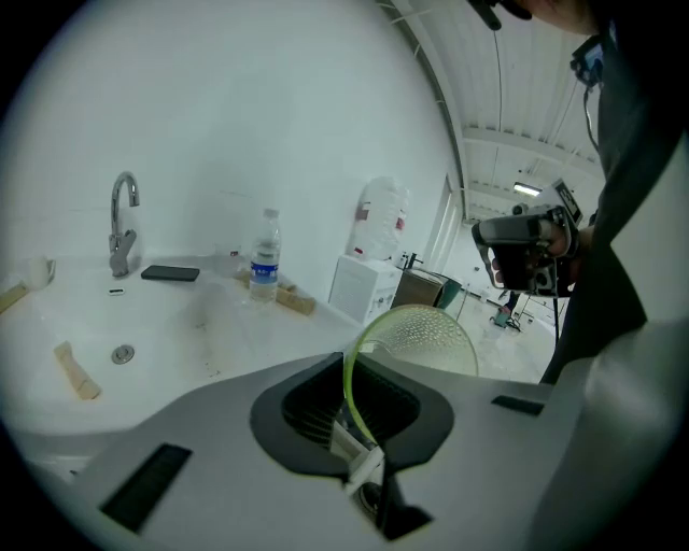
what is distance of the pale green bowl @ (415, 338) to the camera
approx. 0.127m
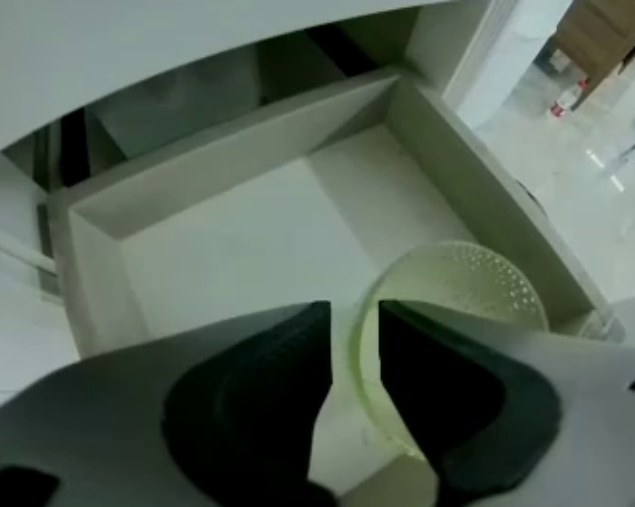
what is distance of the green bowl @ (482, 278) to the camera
approx. 0.128m
